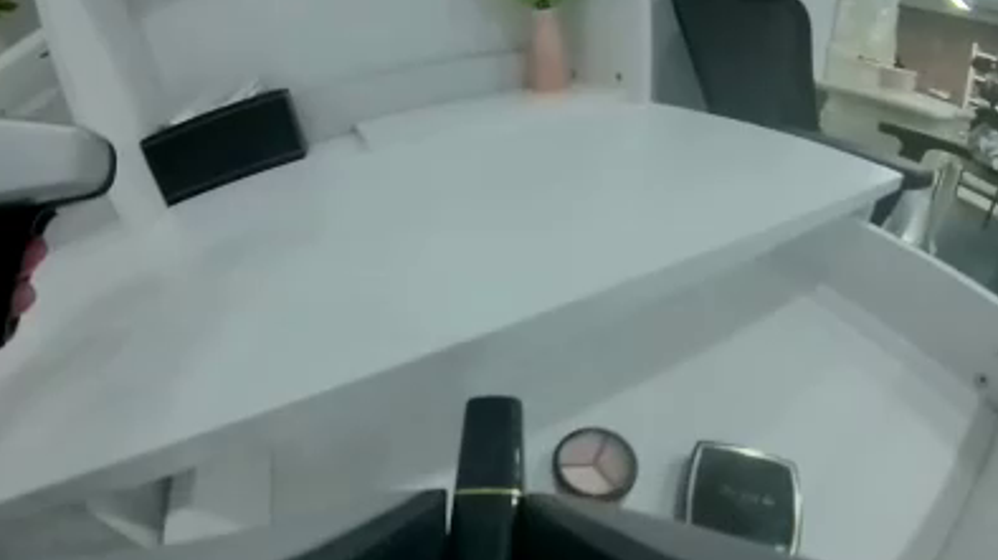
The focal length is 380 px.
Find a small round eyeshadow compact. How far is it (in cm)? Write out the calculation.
Pixel: (596, 464)
Opposite edges: (553, 457), (638, 470)
Apparent size = √((638 - 553)² + (470 - 457)²) = 86 px
Real size ≈ 4.9 cm
Distance from the camera = focal length · real size / apparent size = 380 · 4.9 / 86 = 21.7 cm
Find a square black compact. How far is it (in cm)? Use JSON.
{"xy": [740, 492], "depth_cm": 17.4}
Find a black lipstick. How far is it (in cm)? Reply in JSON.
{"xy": [487, 515], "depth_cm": 10.7}
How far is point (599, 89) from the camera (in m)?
0.568
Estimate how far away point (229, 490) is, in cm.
17.6
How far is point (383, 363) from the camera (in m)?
0.133
